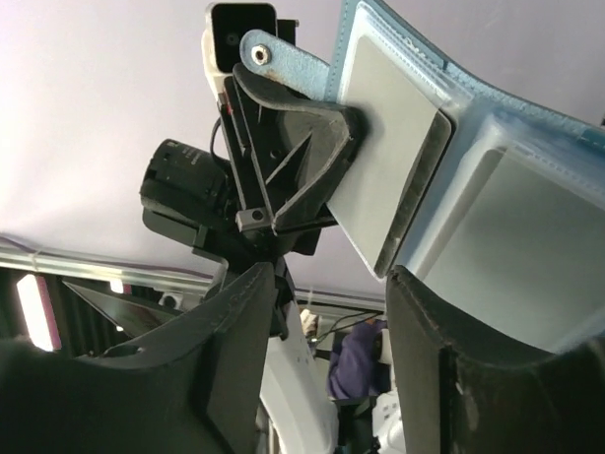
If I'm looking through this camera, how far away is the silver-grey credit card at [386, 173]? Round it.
17 cm.
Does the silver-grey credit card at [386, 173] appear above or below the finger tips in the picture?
Above.
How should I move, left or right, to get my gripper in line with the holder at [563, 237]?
Right.
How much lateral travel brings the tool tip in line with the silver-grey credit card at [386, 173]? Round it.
Right 2 cm.
